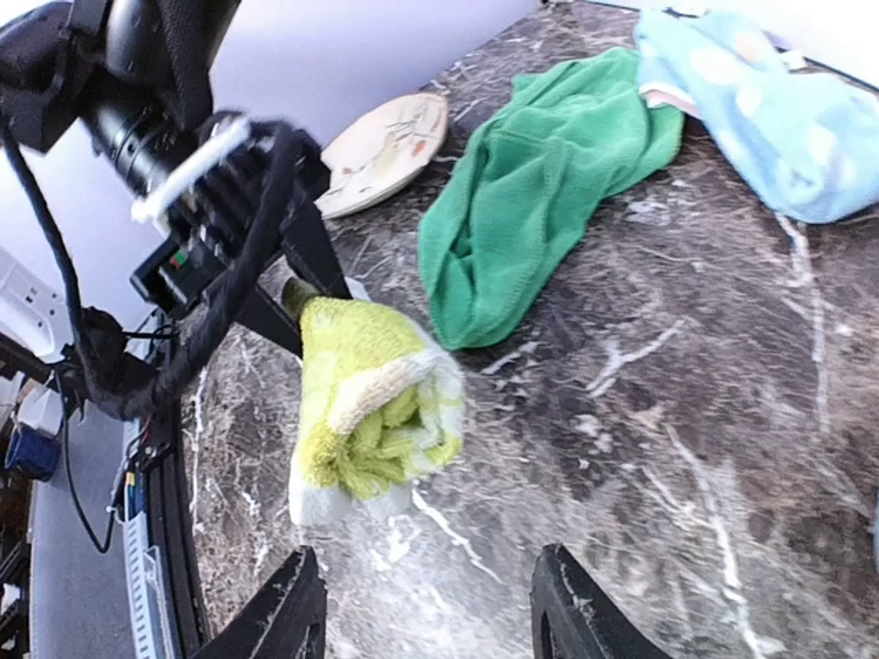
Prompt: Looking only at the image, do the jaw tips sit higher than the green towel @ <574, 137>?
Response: no

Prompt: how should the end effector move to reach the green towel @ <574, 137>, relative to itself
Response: right 113 mm / up 79 mm / forward 303 mm

